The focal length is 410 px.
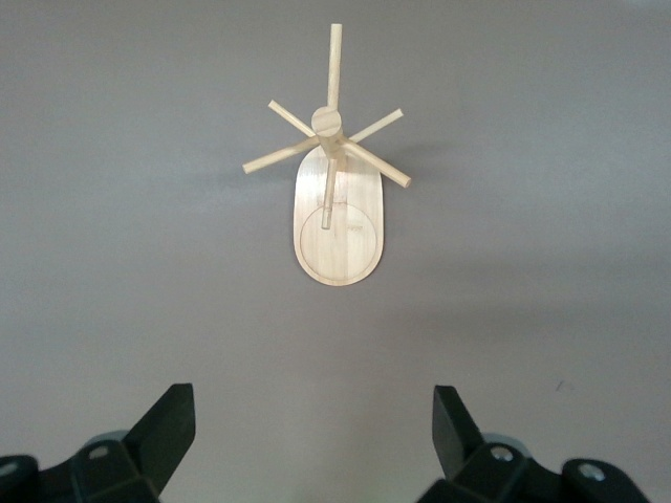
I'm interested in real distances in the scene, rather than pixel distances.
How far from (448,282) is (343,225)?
0.186 metres

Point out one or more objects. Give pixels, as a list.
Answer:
- rack [338,224]

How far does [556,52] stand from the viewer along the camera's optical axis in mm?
593

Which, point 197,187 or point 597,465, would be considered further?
point 197,187

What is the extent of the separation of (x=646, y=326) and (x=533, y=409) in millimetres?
218

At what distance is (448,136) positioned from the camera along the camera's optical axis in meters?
0.611

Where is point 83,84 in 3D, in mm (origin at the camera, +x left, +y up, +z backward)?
(393, 264, -619)

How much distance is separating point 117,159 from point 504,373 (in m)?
0.698

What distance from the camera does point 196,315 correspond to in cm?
65.3

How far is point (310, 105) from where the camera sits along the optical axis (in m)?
0.613

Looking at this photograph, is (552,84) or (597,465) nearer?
(597,465)

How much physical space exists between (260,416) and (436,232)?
41.4cm

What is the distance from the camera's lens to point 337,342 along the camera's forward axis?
650 mm

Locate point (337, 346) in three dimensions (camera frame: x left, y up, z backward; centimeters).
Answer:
(0.3, -14.5, -65.1)

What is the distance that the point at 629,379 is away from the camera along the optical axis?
642 mm

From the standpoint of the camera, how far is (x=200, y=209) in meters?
0.634

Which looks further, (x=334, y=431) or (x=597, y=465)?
(x=334, y=431)

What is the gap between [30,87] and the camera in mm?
621
